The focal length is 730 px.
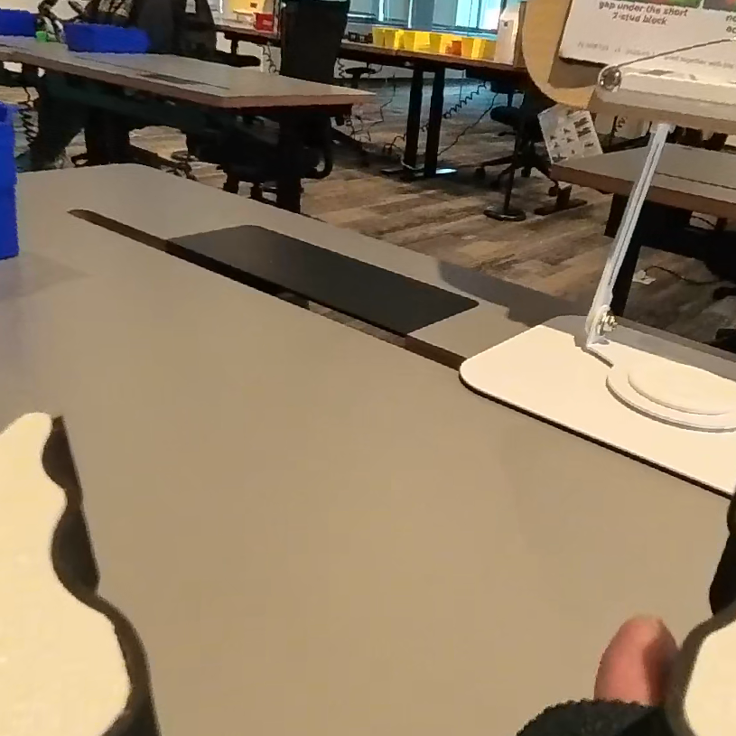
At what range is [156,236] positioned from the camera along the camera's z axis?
25.12 inches

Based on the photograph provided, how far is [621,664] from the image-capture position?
0.116 metres

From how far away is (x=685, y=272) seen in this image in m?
3.596

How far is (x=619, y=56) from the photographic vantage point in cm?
43.6

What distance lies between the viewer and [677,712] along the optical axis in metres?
0.064

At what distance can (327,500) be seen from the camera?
1.009ft

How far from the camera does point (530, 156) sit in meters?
4.872
